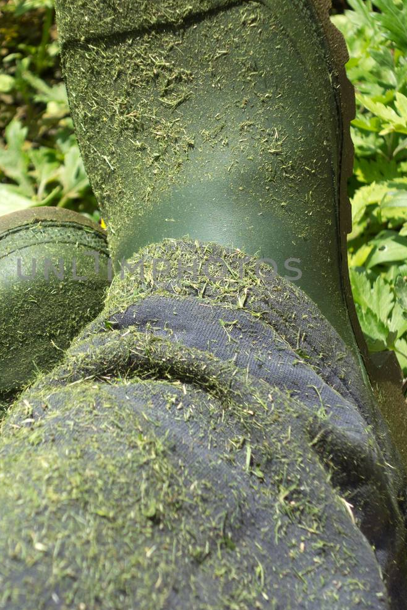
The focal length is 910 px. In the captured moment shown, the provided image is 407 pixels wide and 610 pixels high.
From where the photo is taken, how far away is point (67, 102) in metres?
1.99

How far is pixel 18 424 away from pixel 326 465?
0.36m

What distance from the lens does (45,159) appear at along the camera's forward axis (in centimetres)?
203

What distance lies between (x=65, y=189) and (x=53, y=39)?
50 centimetres

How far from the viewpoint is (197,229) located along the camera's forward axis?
144cm

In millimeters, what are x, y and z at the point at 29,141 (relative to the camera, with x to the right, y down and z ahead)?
(-421, -395, 2165)

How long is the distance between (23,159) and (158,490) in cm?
129

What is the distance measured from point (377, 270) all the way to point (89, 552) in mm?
1112

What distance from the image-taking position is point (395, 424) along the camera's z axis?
4.59 feet

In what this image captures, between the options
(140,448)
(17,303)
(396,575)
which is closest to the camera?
(140,448)

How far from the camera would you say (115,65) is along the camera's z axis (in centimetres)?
160

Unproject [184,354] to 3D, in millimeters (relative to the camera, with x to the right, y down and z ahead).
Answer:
(-23, 57, 1052)

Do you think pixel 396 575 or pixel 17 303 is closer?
pixel 396 575

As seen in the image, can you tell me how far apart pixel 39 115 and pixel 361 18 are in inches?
31.2

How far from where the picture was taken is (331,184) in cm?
155

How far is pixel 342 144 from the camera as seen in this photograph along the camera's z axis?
1580 mm

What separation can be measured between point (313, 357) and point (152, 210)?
1.44 ft

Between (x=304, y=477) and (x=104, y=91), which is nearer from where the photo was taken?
(x=304, y=477)

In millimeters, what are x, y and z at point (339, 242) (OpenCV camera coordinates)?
(229, -105, 1538)

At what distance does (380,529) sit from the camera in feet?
3.63

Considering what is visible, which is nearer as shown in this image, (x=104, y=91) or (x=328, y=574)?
(x=328, y=574)

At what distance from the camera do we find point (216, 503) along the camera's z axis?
927 millimetres

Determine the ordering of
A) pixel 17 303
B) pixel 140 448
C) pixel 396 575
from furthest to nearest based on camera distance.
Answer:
1. pixel 17 303
2. pixel 396 575
3. pixel 140 448
